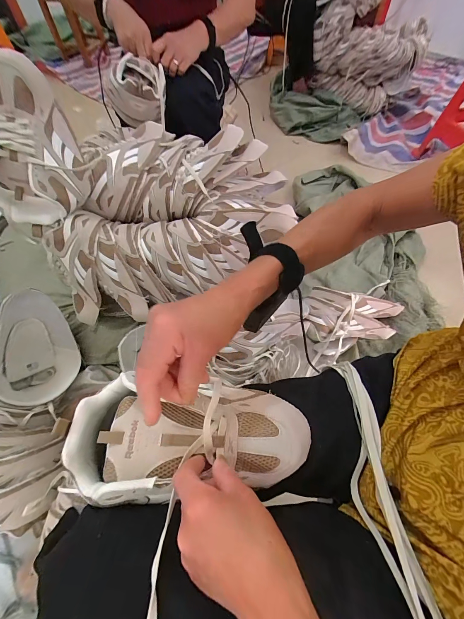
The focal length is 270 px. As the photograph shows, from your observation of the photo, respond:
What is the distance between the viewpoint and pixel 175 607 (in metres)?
0.19

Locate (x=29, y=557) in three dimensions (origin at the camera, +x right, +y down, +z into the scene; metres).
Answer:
(-0.389, 0.476, 0.510)

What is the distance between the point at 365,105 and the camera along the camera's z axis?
1.40 meters

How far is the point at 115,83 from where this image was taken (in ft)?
2.06

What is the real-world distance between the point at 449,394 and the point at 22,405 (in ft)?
2.32

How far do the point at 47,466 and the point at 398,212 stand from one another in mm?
707

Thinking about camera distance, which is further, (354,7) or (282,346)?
(354,7)

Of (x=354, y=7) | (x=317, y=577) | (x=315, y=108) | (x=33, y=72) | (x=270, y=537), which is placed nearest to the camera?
(x=270, y=537)

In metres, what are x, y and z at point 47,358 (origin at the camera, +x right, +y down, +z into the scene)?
(-0.423, 0.112, 0.607)

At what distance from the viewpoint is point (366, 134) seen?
135.6 cm

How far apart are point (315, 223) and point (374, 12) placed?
168.3 centimetres

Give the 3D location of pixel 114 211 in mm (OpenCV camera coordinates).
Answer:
(-238, -199, 541)

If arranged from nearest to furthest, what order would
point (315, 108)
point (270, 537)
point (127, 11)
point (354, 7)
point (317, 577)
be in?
point (270, 537), point (317, 577), point (127, 11), point (354, 7), point (315, 108)

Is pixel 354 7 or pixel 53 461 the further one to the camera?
pixel 354 7

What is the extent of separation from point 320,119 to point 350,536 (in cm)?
174.5

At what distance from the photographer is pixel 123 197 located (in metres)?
0.53

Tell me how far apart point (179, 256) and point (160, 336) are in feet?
1.13

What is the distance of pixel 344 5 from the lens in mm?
1133

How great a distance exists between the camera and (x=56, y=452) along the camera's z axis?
0.53 metres

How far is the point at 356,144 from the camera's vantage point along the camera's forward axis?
1.32 meters

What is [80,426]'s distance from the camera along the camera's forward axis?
27.5 centimetres

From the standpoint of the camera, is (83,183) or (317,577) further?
(83,183)

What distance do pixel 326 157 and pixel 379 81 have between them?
1.535 ft
